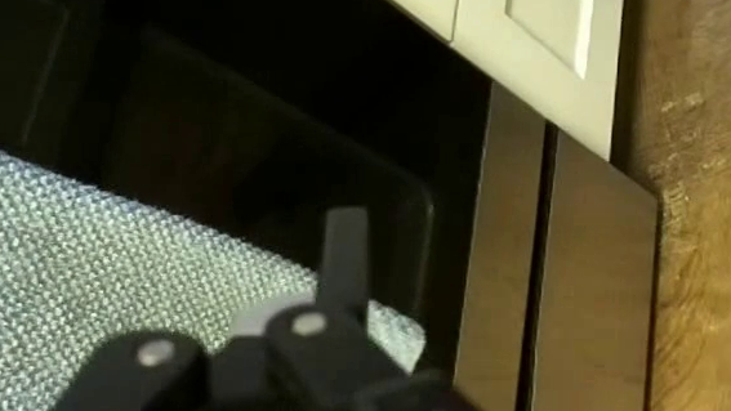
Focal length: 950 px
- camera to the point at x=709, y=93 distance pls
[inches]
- Maybe 41.8 in.
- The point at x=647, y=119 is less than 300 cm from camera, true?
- yes
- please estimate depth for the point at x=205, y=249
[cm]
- Its depth is about 45.0 cm.
